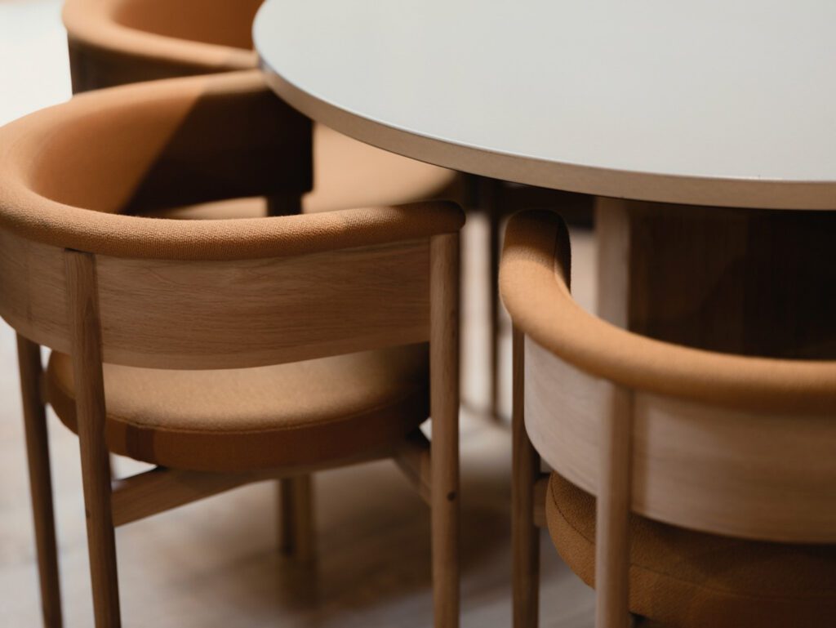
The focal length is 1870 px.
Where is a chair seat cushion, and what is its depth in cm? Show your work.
Pixel: (256, 408)
Edge pixels: (60, 415), (427, 402)
Size in pixels = √((427 - 60)² + (415 - 402)²) = 367 px
True size ≈ 45.2 cm
Depth = focal length × true size / size in pixels = 1870 × 45.2 / 367 = 230.3 cm
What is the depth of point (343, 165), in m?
2.977
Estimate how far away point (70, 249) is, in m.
2.114
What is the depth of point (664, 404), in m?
1.812
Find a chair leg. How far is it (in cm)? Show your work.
Pixel: (297, 517)
Edge pixels: (295, 476), (300, 559)
Size in pixels = √((300 - 295)² + (559 - 476)²) = 83 px
True size ≈ 12.9 cm
Depth = focal length × true size / size in pixels = 1870 × 12.9 / 83 = 290.6 cm
